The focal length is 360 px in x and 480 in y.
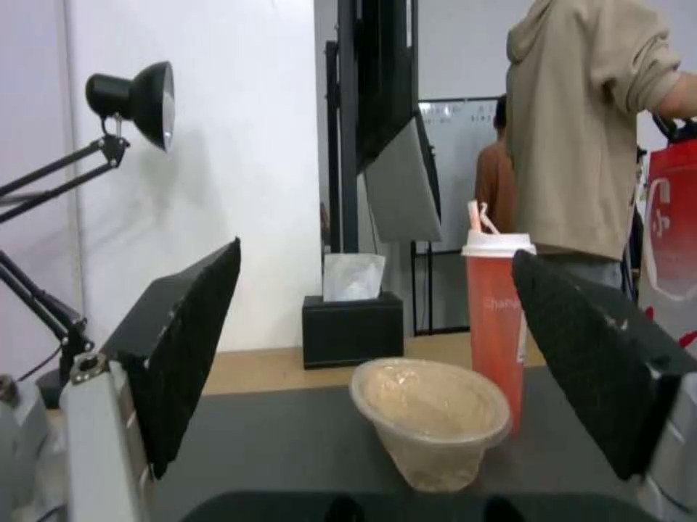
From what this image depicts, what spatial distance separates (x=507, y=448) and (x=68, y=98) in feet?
3.13

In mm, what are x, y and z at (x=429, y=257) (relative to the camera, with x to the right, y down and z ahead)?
(527, -35, 2235)

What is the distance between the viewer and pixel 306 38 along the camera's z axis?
2.671 ft

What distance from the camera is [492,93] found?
9.147ft

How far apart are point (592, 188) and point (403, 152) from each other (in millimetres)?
872

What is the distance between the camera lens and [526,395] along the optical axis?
0.54m

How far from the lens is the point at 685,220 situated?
1.585 ft

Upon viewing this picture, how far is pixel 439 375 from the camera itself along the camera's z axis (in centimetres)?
45.2

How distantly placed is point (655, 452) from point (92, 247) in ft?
3.11

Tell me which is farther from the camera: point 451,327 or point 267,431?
point 451,327

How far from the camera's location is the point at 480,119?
2.66 metres

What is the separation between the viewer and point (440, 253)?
8.758ft

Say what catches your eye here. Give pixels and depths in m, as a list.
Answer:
- container (433, 412): 0.429 m

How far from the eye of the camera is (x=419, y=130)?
1.71 metres

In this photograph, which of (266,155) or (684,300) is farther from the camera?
(266,155)

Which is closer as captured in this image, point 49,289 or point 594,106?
point 49,289

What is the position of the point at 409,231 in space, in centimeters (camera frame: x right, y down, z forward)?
(34.3, -13.6, 190.5)

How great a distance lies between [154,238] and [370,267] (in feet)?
1.61
